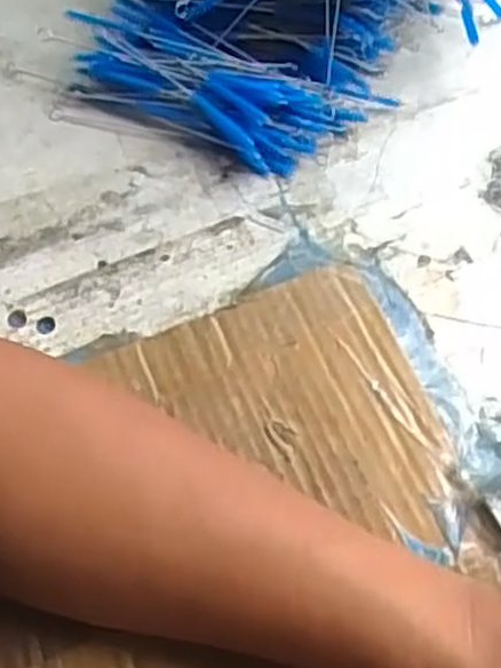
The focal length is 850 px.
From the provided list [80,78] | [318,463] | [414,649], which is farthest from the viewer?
[80,78]

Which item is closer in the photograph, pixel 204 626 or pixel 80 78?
pixel 204 626

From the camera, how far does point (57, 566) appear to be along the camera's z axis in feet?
1.05

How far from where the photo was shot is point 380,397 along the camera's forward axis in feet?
1.30

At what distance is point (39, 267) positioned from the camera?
0.44 meters

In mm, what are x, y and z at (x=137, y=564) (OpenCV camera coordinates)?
(-39, 79, 315)

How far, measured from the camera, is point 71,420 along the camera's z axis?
32.2 centimetres

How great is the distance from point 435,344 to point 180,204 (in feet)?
0.51

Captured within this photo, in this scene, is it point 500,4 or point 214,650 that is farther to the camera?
point 500,4

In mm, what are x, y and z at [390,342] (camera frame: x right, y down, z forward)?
(68, 4, 408)

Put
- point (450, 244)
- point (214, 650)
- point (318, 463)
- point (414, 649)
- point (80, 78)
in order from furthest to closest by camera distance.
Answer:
point (80, 78) → point (450, 244) → point (318, 463) → point (214, 650) → point (414, 649)

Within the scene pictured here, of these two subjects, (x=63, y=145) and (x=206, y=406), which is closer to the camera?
(x=206, y=406)

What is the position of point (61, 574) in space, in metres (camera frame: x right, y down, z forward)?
(-0.066, 0.083, 0.322)

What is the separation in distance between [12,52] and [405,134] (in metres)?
0.24

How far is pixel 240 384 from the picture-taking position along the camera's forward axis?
401 mm

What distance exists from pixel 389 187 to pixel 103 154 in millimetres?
161

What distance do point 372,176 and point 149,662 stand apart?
261 millimetres

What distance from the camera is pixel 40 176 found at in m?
0.47

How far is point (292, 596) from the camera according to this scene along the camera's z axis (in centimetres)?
30.5

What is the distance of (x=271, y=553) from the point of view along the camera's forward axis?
1.012 feet

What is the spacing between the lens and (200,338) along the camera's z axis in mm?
411

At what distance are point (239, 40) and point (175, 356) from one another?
0.656 feet

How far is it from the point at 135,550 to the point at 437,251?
21.8 centimetres
